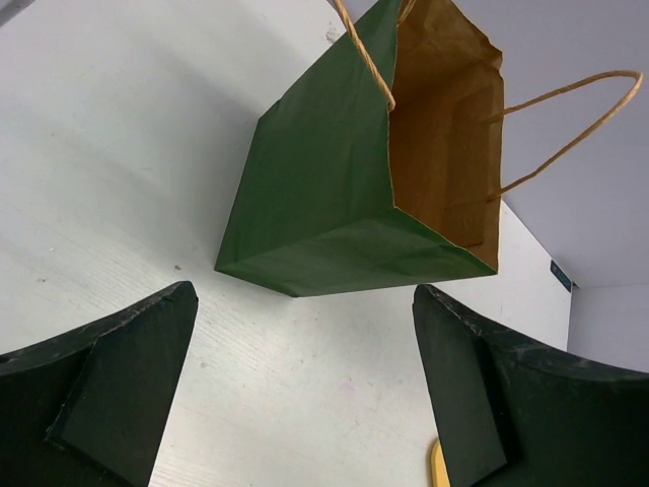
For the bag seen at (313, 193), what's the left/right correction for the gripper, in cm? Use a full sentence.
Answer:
Lining my fingers up with the bag seen at (313, 193) takes a sideways move of 0.2cm to the right.
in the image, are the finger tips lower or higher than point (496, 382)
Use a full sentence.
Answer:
In the image, the finger tips appear higher than point (496, 382).
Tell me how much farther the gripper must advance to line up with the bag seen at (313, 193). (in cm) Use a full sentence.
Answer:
Projected onto the approach axis, the distance from the fingertips to the bag seen at (313, 193) comes to 14.4cm.
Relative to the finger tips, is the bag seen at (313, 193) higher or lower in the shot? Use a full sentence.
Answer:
The bag seen at (313, 193) is higher in the shot.
